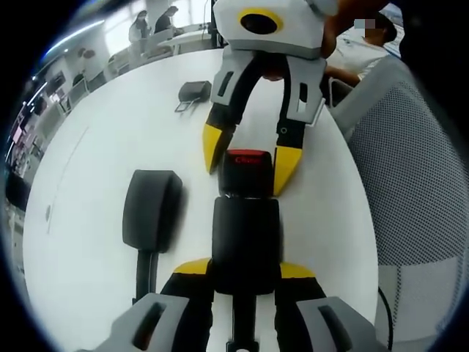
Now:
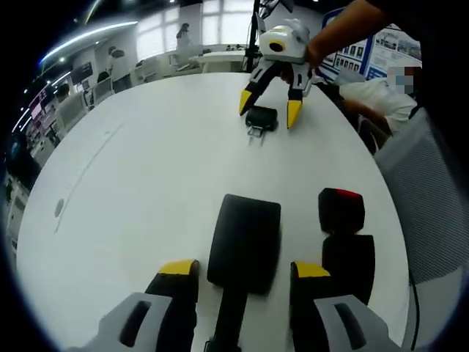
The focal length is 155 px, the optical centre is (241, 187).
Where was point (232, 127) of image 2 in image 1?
[170, 105]
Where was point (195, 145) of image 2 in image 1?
[137, 130]
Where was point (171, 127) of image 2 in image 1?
[123, 118]
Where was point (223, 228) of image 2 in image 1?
[133, 194]
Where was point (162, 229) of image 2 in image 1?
[109, 205]
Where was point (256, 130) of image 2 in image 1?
[189, 104]
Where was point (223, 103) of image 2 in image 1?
[170, 84]
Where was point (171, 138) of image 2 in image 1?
[121, 128]
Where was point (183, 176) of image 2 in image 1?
[125, 159]
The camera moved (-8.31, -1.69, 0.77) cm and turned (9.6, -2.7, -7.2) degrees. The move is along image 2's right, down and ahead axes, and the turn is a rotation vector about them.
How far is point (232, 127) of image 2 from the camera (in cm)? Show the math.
Match in image 1: (170, 105)
Lens distortion: too large to triangulate
Depth ≈ 24.8 cm
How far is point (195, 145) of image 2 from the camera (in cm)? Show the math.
Match in image 1: (137, 130)
Lens distortion: too large to triangulate
Depth ≈ 21.6 cm
